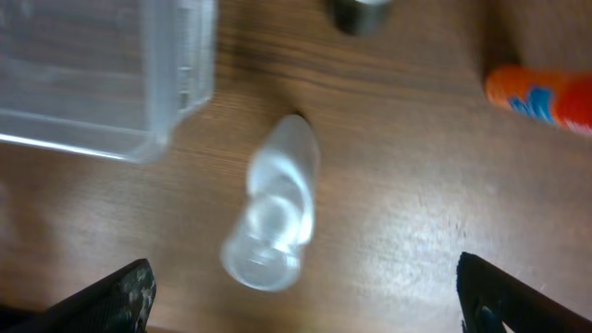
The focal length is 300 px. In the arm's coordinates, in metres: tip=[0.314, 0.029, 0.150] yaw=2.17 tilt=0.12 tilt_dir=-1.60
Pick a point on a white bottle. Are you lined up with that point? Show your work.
White bottle: at (268, 240)
Where the gripper would land: (305, 194)
Gap right in the image ≈ -0.014 m
Gap up in the image ≈ -0.010 m
Image right, in the arm's axes = (cos(yaw), sin(yaw)) = (cos(2.17), sin(2.17)) = (-0.564, 0.826)
Image up, in the arm's axes = (-sin(yaw), cos(yaw)) = (-0.826, -0.564)
Move = gap right × image right + gap up × image up = -0.014 × (-0.564, 0.826) + (-0.010) × (-0.826, -0.564) = (0.016, -0.006) m
Target = tip + move = (0.314, 0.029) + (0.016, -0.006) = (0.330, 0.023) m
Length of the move = √(0.016² + (-0.006)²) = 0.017 m
Lined up (within 0.02 m)? 0.017 < 0.02, so yes
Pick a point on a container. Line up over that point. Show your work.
Container: at (107, 59)
Where the gripper would land: (305, 194)
Gap right in the image ≈ -0.166 m
Gap up in the image ≈ 0.061 m
Image right, in the arm's axes = (cos(yaw), sin(yaw)) = (cos(2.17), sin(2.17)) = (-0.564, 0.826)
Image up, in the arm's axes = (-sin(yaw), cos(yaw)) = (-0.826, -0.564)
Move = gap right × image right + gap up × image up = -0.166 × (-0.564, 0.826) + 0.061 × (-0.826, -0.564) = (0.043, -0.172) m
Target = tip + move = (0.314, 0.029) + (0.043, -0.172) = (0.357, -0.143) m
Length of the move = √(0.043² + (-0.172)²) = 0.177 m
Lined up already (within 0.02 m)? 0.177 ≥ 0.02, so no
